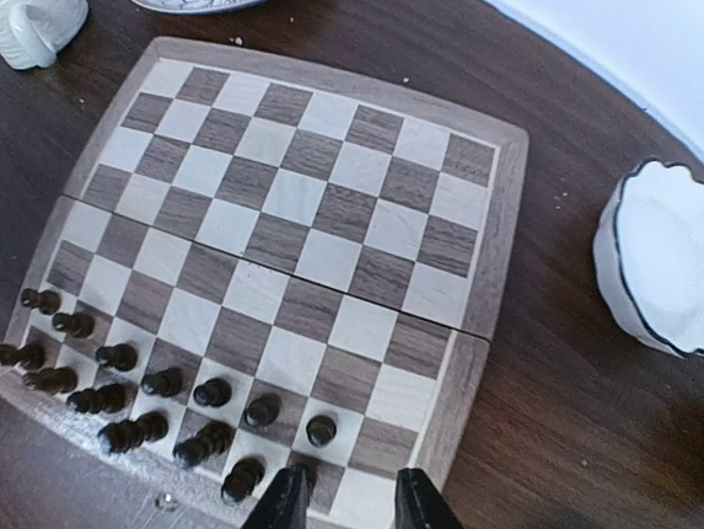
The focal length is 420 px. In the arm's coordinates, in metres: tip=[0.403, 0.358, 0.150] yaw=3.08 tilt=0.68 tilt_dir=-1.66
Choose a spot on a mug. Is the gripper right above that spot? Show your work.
Mug: at (31, 14)
Where the gripper would land: (345, 431)
Gap right in the image ≈ -0.260 m
Gap up in the image ≈ 0.302 m
Image right, in the arm's axes = (cos(yaw), sin(yaw)) = (cos(3.08), sin(3.08)) = (-0.998, 0.062)
Image up, in the arm's axes = (-sin(yaw), cos(yaw)) = (-0.062, -0.998)
Move = gap right × image right + gap up × image up = -0.260 × (-0.998, 0.062) + 0.302 × (-0.062, -0.998) = (0.241, -0.318) m
New position = tip + move = (0.403, 0.358) + (0.241, -0.318) = (0.644, 0.040) m
Distance to move = √(0.241² + (-0.318)²) = 0.399 m
Lined up (within 0.02 m)? 0.399 ≥ 0.02, so no
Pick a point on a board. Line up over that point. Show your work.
Board: at (286, 226)
Where the gripper would land: (345, 431)
Gap right in the image ≈ -0.031 m
Gap up in the image ≈ 0.111 m
Image right, in the arm's axes = (cos(yaw), sin(yaw)) = (cos(3.08), sin(3.08)) = (-0.998, 0.062)
Image up, in the arm's axes = (-sin(yaw), cos(yaw)) = (-0.062, -0.998)
Move = gap right × image right + gap up × image up = -0.031 × (-0.998, 0.062) + 0.111 × (-0.062, -0.998) = (0.024, -0.113) m
New position = tip + move = (0.403, 0.358) + (0.024, -0.113) = (0.427, 0.245) m
Distance to move = √(0.024² + (-0.113)²) = 0.116 m
Lined up before the move (within 0.02 m)? 0.116 ≥ 0.02, so no
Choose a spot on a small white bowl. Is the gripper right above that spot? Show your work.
Small white bowl: at (664, 233)
Where the gripper would land: (345, 431)
Gap right in the image ≈ 0.249 m
Gap up in the image ≈ 0.117 m
Image right, in the arm's axes = (cos(yaw), sin(yaw)) = (cos(3.08), sin(3.08)) = (-0.998, 0.062)
Image up, in the arm's axes = (-sin(yaw), cos(yaw)) = (-0.062, -0.998)
Move = gap right × image right + gap up × image up = 0.249 × (-0.998, 0.062) + 0.117 × (-0.062, -0.998) = (-0.256, -0.101) m
New position = tip + move = (0.403, 0.358) + (-0.256, -0.101) = (0.147, 0.257) m
Distance to move = √((-0.256)² + (-0.101)²) = 0.275 m
Lined up (within 0.02 m)? 0.275 ≥ 0.02, so no
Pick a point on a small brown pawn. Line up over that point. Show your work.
Small brown pawn: at (55, 380)
Where the gripper would land: (345, 431)
Gap right in the image ≈ -0.161 m
Gap up in the image ≈ 0.019 m
Image right, in the arm's axes = (cos(yaw), sin(yaw)) = (cos(3.08), sin(3.08)) = (-0.998, 0.062)
Image up, in the arm's axes = (-sin(yaw), cos(yaw)) = (-0.062, -0.998)
Move = gap right × image right + gap up × image up = -0.161 × (-0.998, 0.062) + 0.019 × (-0.062, -0.998) = (0.160, -0.029) m
New position = tip + move = (0.403, 0.358) + (0.160, -0.029) = (0.563, 0.329) m
Distance to move = √(0.160² + (-0.029)²) = 0.163 m
Lined up before the move (within 0.02 m)? 0.163 ≥ 0.02, so no
